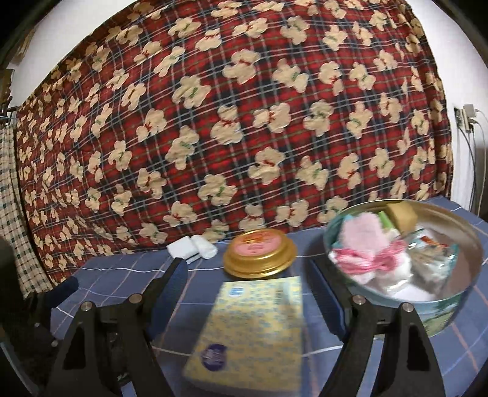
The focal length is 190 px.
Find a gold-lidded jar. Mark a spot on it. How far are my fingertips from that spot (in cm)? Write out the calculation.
Where the fingertips would meet: at (247, 261), depth ≈ 12.9 cm
Gold-lidded jar: at (261, 253), depth ≈ 26.7 cm
Ahead = object depth - fingertip depth = 26.7 - 12.9 = 13.8 cm
Right of the fingertips ≈ 2.2 cm
Down from the fingertips ≈ 2.6 cm
Straight-line distance = sqrt(ahead^2 + right^2 + down^2) = sqrt(13.8^2 + 2.2^2 + 2.6^2) = 14.2 cm
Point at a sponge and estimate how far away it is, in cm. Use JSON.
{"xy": [402, 214], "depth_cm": 24.3}
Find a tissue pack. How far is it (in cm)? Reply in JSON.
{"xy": [248, 347], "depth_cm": 12.2}
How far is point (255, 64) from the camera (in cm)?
28.1
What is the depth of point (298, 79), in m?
0.300
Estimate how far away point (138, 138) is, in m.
0.331
